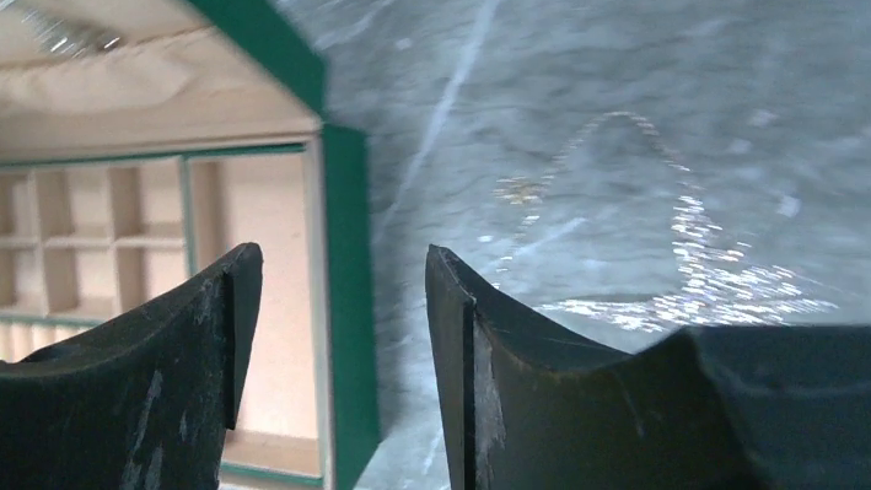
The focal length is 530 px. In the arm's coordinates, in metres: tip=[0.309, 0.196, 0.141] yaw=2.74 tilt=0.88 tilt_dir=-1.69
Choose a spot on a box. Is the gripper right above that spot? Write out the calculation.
Box: at (152, 151)
Spot straight below the gripper: (436, 221)
Error right in the image ≈ -0.131 m
Error up in the image ≈ 0.035 m
Image right, in the arm's axes = (cos(yaw), sin(yaw)) = (cos(2.74), sin(2.74)) = (-0.920, 0.391)
Image up, in the arm's axes = (-sin(yaw), cos(yaw)) = (-0.391, -0.920)
Move = error right * image right + error up * image up = -0.131 * (-0.920, 0.391) + 0.035 * (-0.391, -0.920) = (0.107, -0.083) m
Target = tip + move = (0.309, 0.196) + (0.107, -0.083) = (0.416, 0.113) m
Length of the move = sqrt(0.107^2 + (-0.083)^2) = 0.135 m
Lined up (within 0.02 m)? 0.135 >= 0.02, so no
